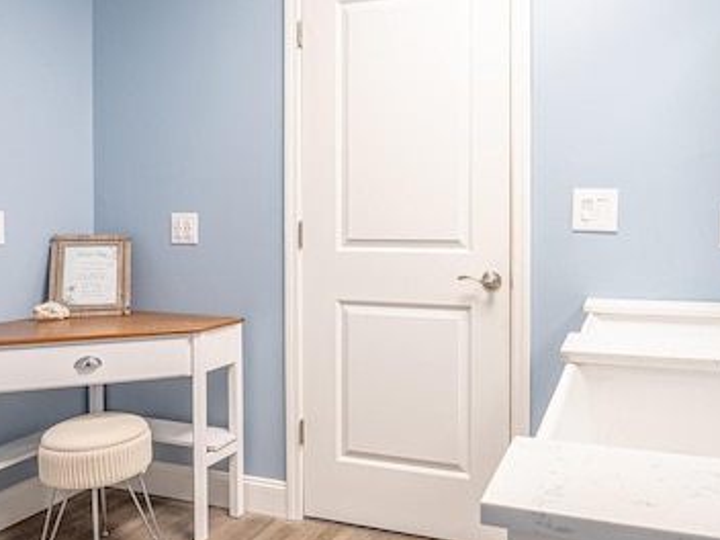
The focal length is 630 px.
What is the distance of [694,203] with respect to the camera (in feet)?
6.03

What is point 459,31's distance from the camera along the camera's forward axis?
206 centimetres

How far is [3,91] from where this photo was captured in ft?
7.61

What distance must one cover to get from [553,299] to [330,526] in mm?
1151

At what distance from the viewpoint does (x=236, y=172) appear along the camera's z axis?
2.43 m

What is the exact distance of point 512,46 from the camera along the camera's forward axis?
1998 millimetres

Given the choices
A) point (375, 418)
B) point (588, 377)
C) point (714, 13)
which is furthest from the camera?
point (375, 418)

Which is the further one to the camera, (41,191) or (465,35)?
(41,191)

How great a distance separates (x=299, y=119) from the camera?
230 cm

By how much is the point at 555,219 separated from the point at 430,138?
0.50 metres

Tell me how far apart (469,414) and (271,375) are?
2.52 ft

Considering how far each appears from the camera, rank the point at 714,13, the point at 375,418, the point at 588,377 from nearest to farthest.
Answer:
the point at 588,377, the point at 714,13, the point at 375,418

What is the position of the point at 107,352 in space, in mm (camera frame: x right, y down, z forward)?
(-822, 269, 2085)

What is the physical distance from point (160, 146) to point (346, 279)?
971 millimetres

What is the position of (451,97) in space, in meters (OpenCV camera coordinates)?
(0.31, -0.58, 2.08)

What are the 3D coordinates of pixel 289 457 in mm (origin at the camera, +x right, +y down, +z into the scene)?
(-259, 696, 2359)

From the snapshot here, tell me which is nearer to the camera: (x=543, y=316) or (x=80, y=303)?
(x=543, y=316)

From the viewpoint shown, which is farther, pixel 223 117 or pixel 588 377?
pixel 223 117

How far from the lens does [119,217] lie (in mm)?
2651

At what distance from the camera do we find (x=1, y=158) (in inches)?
91.3

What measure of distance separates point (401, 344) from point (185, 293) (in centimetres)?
93

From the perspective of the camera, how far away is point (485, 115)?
2.04 meters

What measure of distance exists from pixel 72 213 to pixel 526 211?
181 cm
